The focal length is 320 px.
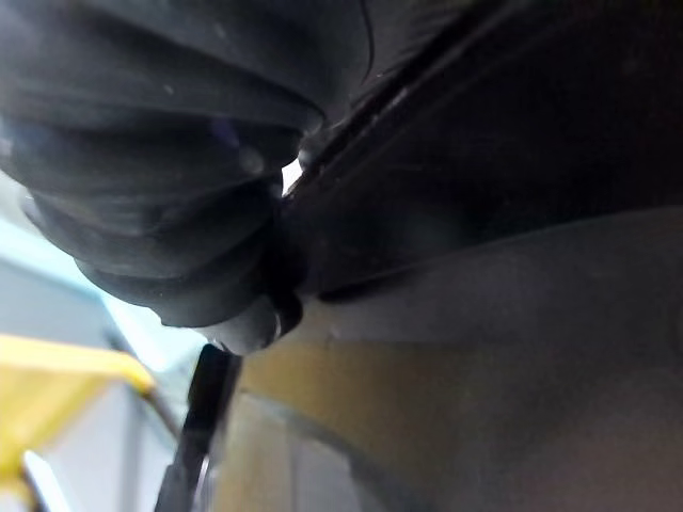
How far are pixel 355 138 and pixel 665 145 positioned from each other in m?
0.05

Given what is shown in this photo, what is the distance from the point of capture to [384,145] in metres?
0.06

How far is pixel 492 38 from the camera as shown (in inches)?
1.97

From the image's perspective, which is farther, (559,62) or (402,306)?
(402,306)

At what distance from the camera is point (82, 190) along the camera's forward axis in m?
0.05

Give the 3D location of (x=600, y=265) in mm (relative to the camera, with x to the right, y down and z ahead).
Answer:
(39, -1, 47)

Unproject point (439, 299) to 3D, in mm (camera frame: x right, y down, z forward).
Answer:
(22, 6, 68)

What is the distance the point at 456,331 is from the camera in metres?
0.06

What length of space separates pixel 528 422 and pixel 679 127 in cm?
5.9

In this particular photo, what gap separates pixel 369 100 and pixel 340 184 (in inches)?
0.67

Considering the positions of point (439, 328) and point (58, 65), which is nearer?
point (58, 65)

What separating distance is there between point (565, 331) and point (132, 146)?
0.228 feet

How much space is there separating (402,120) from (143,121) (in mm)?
43

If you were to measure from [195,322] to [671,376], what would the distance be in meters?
0.08

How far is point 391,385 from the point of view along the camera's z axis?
0.249ft

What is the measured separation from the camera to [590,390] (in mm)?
45

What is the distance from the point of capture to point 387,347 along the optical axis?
0.08 meters

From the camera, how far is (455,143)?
0.06 meters

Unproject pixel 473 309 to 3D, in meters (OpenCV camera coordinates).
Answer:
(0.026, 0.008, 0.061)

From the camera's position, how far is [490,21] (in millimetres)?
49
